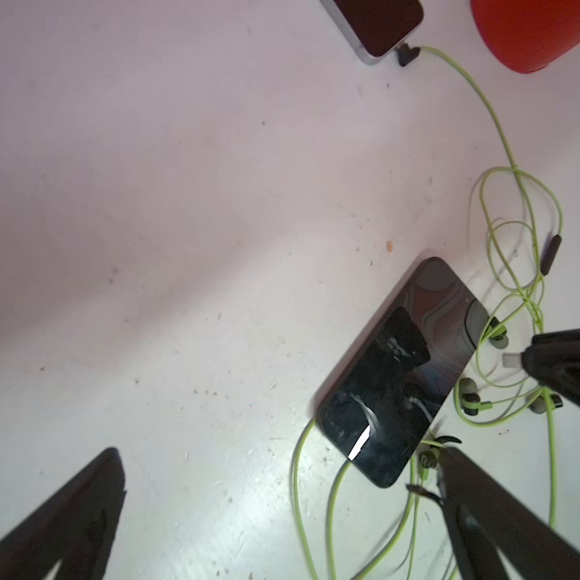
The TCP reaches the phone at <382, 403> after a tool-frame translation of 7.0 cm to the right, 8.0 cm down and 10.1 cm forward.
